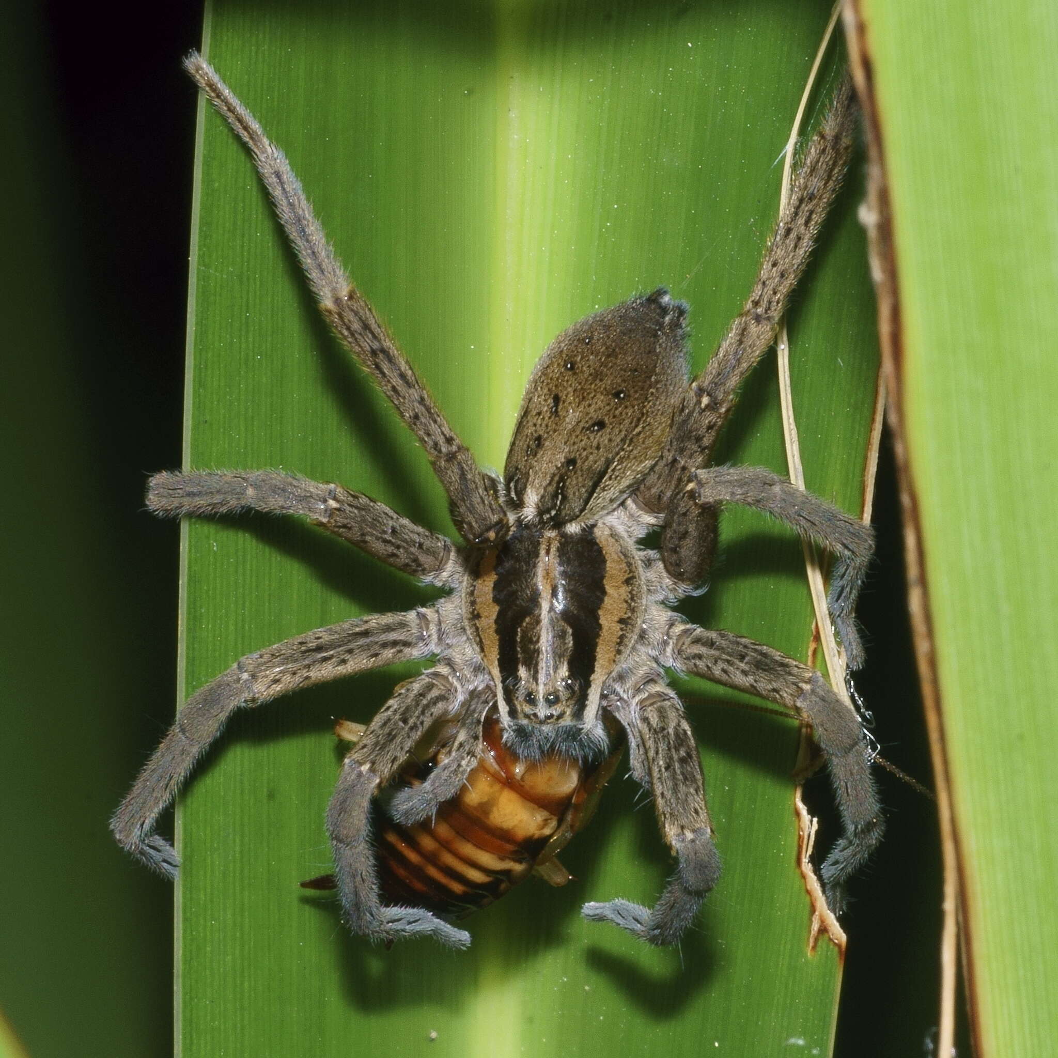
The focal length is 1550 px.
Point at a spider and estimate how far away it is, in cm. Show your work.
Location: (543, 574)
Edge pixels: (340, 897), (854, 110)
Size in pixels = √((854 − 340)² + (897 − 110)²) = 940 px
Real size ≈ 3.6 cm
Distance = focal length × real size / size in pixels = 1550 × 3.6 / 940 = 5.9 cm
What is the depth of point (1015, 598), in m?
0.04
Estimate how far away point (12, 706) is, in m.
0.06
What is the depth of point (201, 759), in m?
0.06
